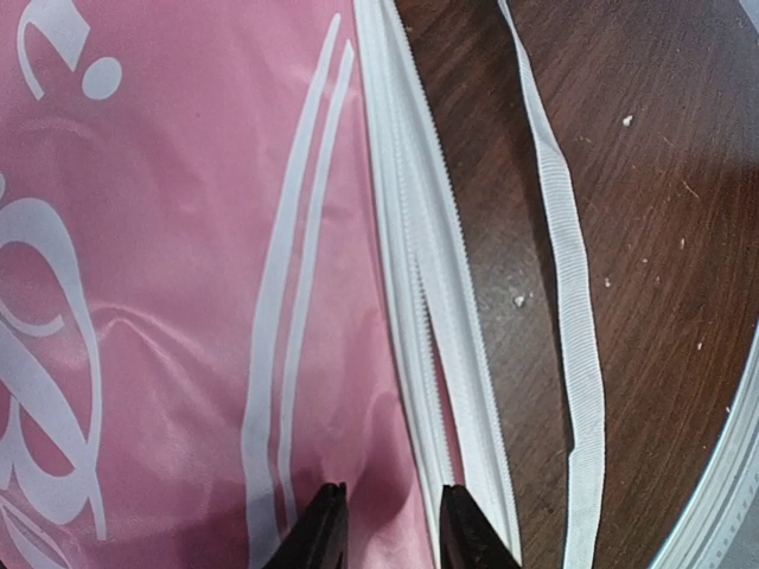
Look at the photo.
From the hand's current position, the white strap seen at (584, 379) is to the right.
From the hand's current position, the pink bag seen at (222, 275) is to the left.
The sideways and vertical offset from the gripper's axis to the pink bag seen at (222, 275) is 1.5 inches left and 2.2 inches up.
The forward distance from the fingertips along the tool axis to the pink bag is 0.6 inches.
